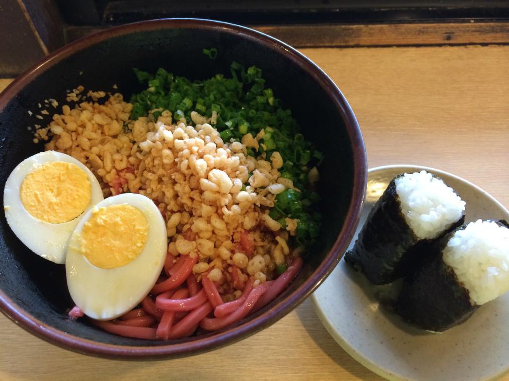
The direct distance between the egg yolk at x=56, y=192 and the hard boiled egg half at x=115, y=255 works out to 4 cm.
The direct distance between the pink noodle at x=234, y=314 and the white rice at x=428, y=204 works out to 10 cm.
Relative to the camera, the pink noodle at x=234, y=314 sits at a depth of 25 cm.
